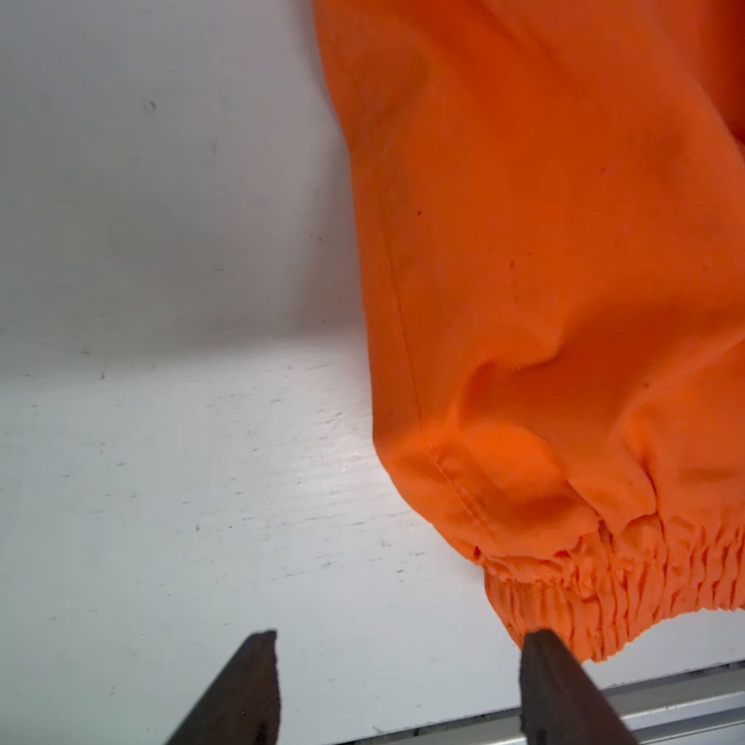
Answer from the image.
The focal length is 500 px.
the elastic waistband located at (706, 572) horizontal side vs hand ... Right.
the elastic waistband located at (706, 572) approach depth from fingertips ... 6.8 cm.
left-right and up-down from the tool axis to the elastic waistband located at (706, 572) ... Right by 10.8 cm, then down by 5.5 cm.
